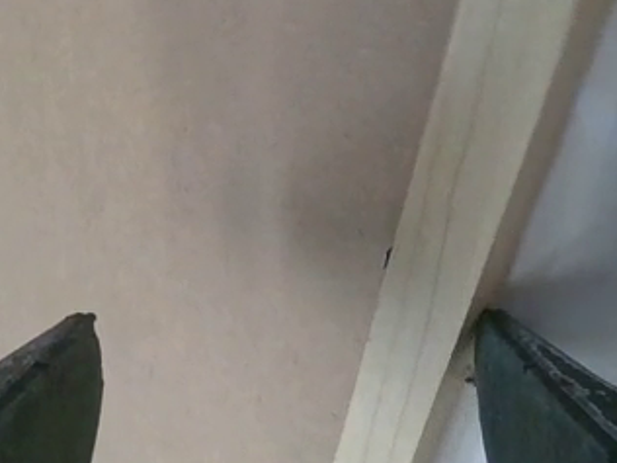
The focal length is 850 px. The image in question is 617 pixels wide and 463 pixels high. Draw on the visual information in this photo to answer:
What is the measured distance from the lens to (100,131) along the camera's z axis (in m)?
0.192

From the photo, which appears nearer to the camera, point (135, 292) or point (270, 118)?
point (270, 118)

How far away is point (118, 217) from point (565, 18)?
0.121 m

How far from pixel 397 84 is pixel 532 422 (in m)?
0.058

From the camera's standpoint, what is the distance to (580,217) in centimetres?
13.0

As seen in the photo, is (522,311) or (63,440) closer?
(63,440)

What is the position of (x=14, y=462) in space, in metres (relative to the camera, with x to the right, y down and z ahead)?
(-0.036, 0.028, 0.102)

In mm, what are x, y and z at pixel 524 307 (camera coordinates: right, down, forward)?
(37, 13, 144)

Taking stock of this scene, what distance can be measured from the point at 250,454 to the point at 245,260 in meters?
0.058

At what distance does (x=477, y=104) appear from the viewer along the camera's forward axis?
131 mm

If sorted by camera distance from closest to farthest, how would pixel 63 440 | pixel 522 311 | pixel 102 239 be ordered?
1. pixel 63 440
2. pixel 522 311
3. pixel 102 239

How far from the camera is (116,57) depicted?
0.178 metres

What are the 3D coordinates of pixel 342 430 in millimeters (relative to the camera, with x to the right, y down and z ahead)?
(7, 43, 186)

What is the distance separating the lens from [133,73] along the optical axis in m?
0.177

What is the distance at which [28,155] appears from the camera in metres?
0.214

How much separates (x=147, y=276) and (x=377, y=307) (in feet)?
0.222

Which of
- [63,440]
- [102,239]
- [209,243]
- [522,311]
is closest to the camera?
[63,440]

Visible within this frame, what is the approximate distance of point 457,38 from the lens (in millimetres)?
129

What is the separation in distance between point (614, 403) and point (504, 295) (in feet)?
0.150

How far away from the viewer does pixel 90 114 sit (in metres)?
0.192

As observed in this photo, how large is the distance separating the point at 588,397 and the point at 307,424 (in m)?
0.099

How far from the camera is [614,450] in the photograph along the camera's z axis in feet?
0.286

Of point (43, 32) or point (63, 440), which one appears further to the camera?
point (43, 32)
